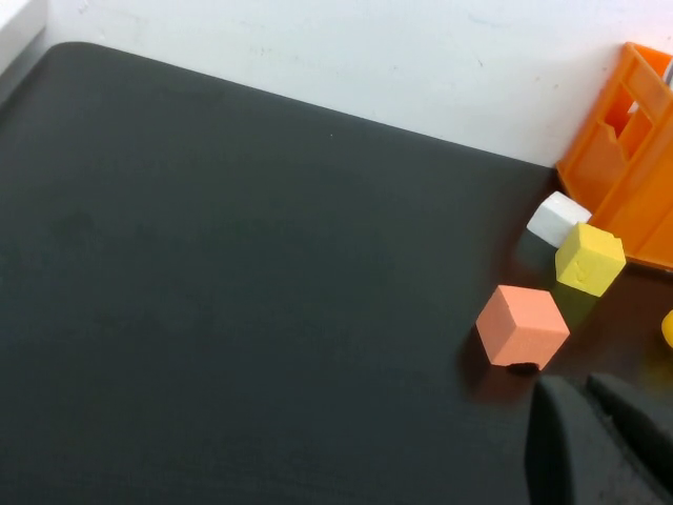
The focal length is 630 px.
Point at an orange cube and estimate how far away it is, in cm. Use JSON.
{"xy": [522, 328], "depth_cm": 37.8}
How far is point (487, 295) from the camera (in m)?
0.451
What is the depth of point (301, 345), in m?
0.366
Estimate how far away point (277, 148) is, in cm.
52.0
